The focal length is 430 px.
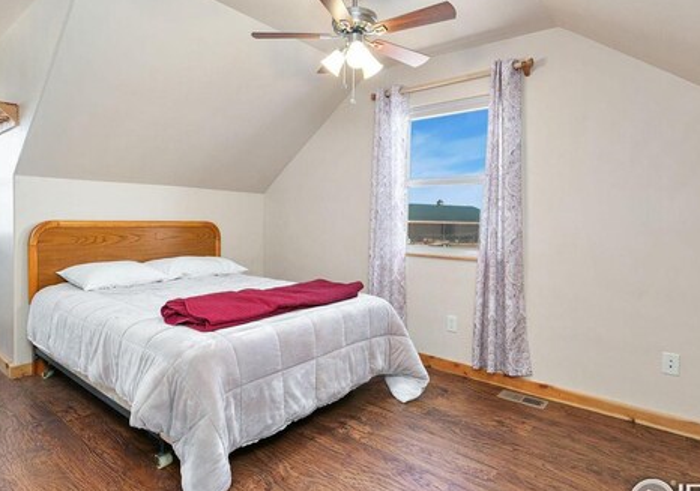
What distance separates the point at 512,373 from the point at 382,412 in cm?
100

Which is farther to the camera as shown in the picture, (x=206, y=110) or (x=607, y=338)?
(x=206, y=110)

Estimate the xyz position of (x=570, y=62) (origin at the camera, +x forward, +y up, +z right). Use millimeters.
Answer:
(2775, 1173, 1398)

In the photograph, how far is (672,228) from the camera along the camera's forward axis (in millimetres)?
2500

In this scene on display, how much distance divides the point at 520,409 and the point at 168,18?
3.24 metres

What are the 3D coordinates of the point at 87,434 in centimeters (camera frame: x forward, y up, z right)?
(221, -98, -137)

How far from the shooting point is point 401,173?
3.51m

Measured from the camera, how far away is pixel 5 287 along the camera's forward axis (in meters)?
3.06

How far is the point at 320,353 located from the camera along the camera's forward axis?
2.31 m

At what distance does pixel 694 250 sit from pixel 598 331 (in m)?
0.69

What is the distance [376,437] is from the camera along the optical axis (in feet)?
7.56

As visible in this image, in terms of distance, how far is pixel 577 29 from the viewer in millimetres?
2639

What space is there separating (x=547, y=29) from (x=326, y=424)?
2830mm

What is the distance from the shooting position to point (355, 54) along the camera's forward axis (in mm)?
2325

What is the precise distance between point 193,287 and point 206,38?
1722 mm

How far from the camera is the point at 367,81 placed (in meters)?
3.71

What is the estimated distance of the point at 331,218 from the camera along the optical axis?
13.3 ft

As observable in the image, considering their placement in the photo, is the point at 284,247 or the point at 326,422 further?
the point at 284,247

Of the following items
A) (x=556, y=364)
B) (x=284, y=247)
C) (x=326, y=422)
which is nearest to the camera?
(x=326, y=422)

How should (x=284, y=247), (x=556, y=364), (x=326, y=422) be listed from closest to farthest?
1. (x=326, y=422)
2. (x=556, y=364)
3. (x=284, y=247)

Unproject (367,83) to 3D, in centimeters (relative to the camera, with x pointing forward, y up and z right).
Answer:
(371, 142, 14)

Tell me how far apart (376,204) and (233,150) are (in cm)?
145

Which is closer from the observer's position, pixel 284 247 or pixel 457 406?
pixel 457 406
